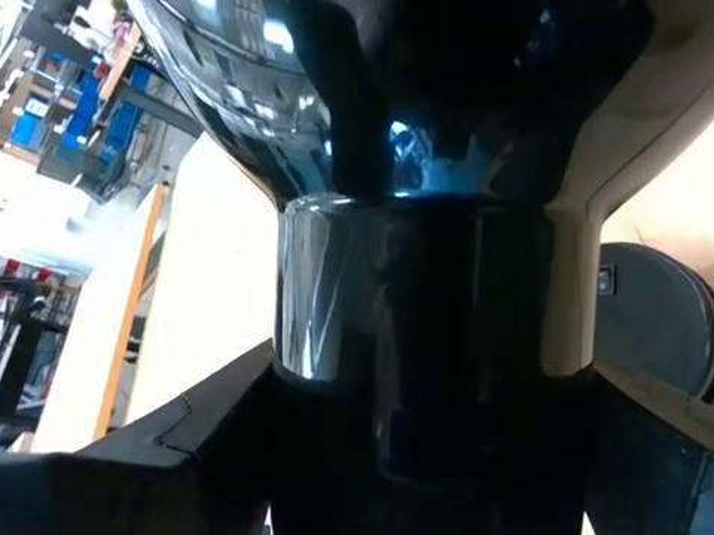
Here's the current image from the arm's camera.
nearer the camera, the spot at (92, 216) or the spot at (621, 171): the spot at (621, 171)
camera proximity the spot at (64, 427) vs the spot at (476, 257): the spot at (476, 257)
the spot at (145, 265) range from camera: 144.4 centimetres
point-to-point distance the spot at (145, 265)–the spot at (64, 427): 52.2 centimetres
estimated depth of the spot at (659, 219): 34.4 centimetres
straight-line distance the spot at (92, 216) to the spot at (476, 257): 435.3 centimetres
